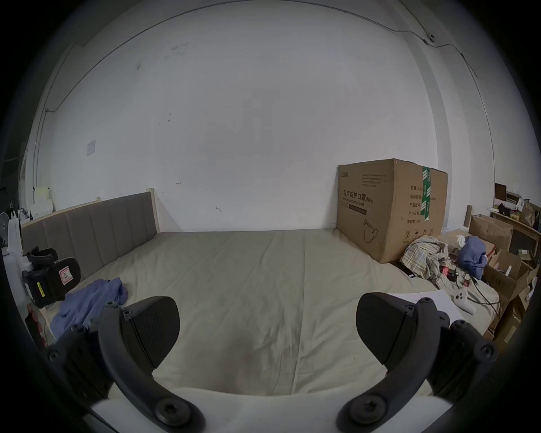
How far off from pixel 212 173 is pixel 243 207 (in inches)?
13.89

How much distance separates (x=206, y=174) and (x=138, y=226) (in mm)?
652

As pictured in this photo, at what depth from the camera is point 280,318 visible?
0.40 metres

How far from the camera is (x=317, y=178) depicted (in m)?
1.15

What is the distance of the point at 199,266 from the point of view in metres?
0.68

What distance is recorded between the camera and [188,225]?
120.9cm

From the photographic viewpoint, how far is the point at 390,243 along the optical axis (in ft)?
2.05

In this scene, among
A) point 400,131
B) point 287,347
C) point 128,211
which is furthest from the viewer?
point 400,131

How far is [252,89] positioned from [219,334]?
4.680 ft

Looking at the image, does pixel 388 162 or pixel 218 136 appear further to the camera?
pixel 218 136

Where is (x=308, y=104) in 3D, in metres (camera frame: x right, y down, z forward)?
(0.285, -0.851, 0.996)

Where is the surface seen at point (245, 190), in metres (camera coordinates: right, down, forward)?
(-0.187, -0.193, 1.159)

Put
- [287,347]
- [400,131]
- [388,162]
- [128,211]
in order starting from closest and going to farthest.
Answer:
[287,347] → [388,162] → [128,211] → [400,131]

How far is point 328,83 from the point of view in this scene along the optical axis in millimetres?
933

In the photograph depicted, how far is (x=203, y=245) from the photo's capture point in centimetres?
91.5

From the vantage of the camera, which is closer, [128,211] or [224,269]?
[224,269]

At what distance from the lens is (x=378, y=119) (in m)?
0.99

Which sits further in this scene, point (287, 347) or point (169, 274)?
point (169, 274)

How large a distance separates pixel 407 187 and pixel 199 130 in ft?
4.51

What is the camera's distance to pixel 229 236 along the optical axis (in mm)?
1077

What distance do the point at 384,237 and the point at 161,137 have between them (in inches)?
66.90

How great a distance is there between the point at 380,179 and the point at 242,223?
3.179 feet

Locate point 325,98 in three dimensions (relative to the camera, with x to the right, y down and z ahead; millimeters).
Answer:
(426, -920, 975)
